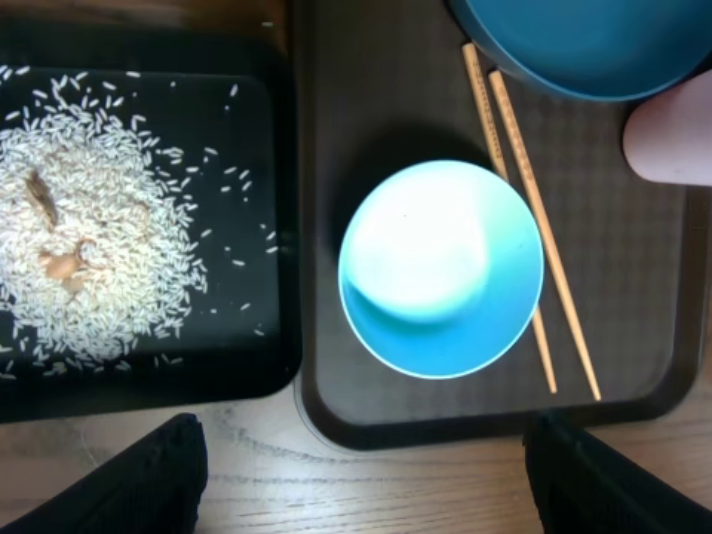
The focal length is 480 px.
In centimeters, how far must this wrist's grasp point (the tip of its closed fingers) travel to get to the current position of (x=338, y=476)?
24.4

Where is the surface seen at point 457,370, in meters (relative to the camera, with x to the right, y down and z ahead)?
(0.058, 0.059, 0.273)

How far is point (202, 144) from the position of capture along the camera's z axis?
275 mm

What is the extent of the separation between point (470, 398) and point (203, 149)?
0.766 ft

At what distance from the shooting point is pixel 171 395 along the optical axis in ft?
0.86

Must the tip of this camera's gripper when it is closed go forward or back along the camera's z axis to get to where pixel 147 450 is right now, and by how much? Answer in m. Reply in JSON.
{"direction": "back", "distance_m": 0.018}

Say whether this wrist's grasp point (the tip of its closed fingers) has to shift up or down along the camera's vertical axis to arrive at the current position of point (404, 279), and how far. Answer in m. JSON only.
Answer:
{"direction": "up", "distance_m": 0.026}

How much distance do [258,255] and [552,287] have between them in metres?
0.20

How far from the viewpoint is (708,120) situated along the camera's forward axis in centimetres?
25.7

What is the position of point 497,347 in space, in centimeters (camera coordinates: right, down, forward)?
(8.2, 4.7, 27.7)

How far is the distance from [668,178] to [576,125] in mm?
69

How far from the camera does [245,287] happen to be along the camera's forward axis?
288mm

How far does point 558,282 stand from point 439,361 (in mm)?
114

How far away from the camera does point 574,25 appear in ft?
1.03

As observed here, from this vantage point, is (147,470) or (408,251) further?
(408,251)

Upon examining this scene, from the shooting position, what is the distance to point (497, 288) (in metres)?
0.30

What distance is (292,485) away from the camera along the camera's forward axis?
12.19 inches

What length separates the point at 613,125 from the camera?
13.09 inches

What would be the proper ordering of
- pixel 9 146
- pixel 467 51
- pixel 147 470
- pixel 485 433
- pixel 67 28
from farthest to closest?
pixel 485 433, pixel 467 51, pixel 9 146, pixel 67 28, pixel 147 470

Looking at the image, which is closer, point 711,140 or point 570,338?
point 711,140

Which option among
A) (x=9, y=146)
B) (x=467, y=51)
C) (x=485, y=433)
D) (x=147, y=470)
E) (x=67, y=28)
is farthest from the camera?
(x=485, y=433)

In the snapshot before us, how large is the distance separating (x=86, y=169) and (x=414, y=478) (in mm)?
279

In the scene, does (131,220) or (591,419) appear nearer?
(131,220)

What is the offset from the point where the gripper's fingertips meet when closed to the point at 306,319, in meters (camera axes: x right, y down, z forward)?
(-0.030, -0.002, 0.199)

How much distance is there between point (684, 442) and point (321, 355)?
304 millimetres

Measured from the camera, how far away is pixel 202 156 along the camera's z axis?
0.28 meters

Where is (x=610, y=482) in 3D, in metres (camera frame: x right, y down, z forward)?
(0.034, 0.029, 0.063)
